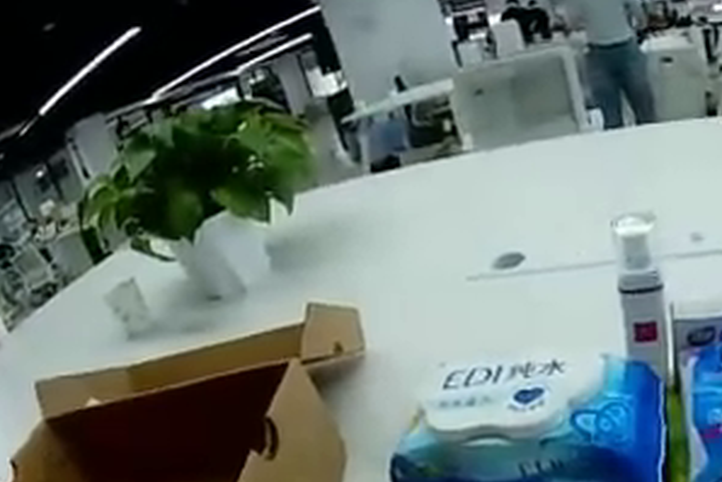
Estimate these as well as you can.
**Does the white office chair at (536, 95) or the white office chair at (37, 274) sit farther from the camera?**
The white office chair at (37, 274).

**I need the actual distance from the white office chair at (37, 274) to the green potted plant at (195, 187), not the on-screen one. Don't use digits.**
Five hundred seven centimetres.

